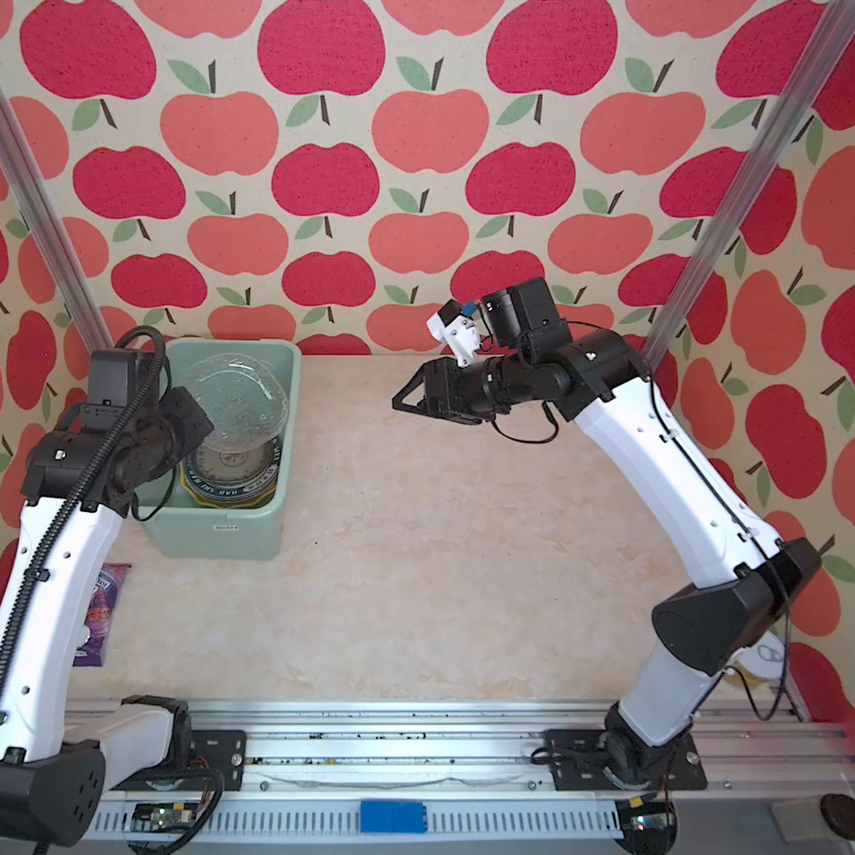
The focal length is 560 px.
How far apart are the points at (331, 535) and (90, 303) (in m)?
0.676
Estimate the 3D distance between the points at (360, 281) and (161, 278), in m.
0.389
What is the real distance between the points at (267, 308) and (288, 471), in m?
0.468
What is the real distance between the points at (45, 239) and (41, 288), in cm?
10.3
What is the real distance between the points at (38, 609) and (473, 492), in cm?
76.9
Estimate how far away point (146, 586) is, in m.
0.915
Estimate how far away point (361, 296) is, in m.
1.152
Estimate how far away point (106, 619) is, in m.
0.864
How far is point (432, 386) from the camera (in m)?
0.649
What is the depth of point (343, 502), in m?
1.015
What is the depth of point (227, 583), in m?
0.920
